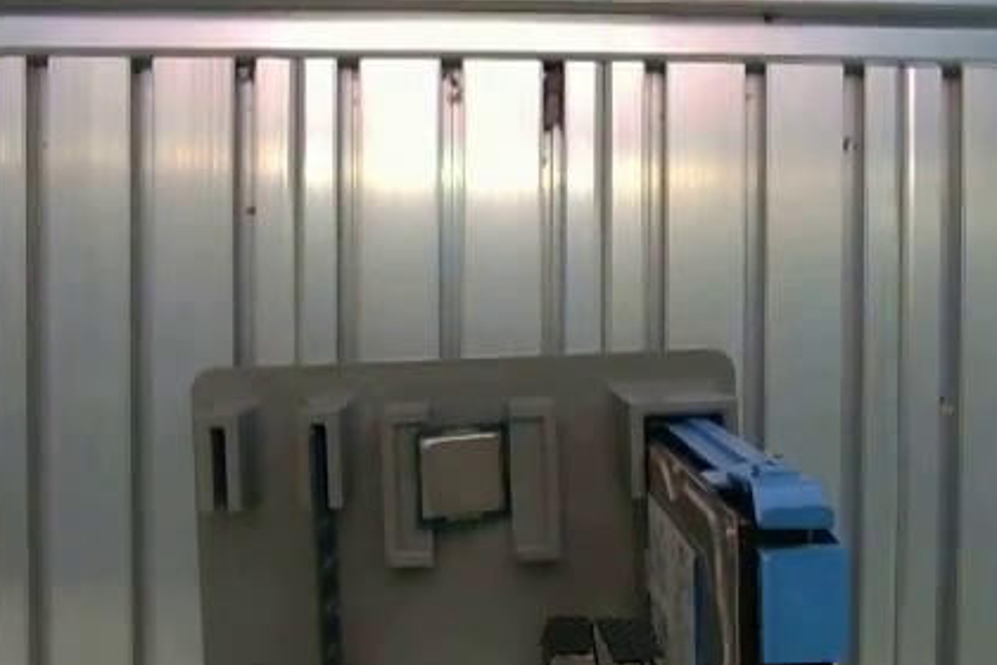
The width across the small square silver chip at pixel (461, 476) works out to 3 cm.
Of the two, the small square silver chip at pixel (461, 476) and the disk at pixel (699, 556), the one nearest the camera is the disk.
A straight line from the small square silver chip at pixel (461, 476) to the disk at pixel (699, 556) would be 12 cm long.
